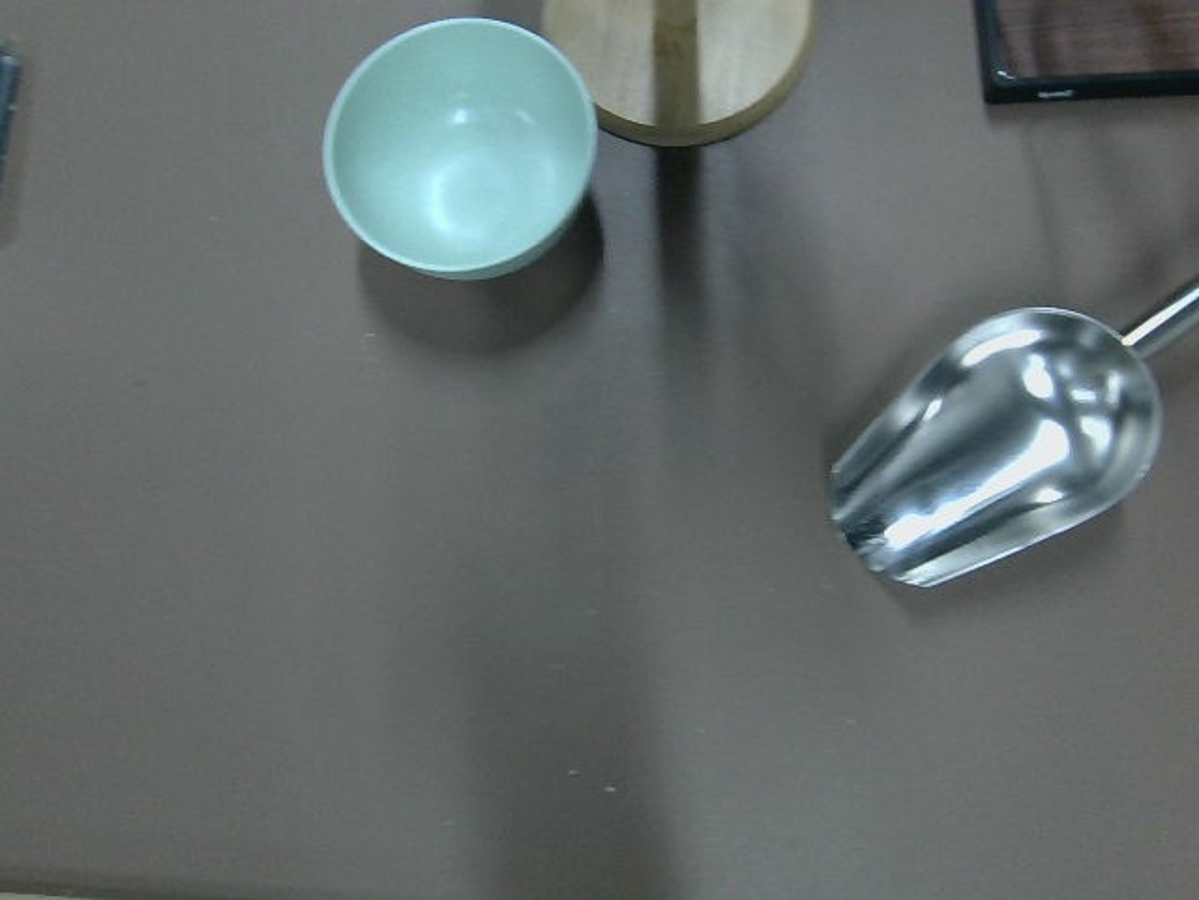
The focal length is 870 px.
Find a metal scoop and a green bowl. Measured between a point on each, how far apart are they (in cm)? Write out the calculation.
Metal scoop: at (1025, 432), depth ≈ 40.7 cm
Green bowl: at (459, 132), depth ≈ 47.1 cm
Gap in the image plane ≈ 32.2 cm
Depth gap = 47.1 - 40.7 = 6.4 cm
Straight-line distance = √(gap in the image plane² + depth gap²) = √(32.2² + 6.4²) = 32.8 cm
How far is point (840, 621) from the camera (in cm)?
41.8
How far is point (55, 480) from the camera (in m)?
0.470
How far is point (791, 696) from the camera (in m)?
0.414
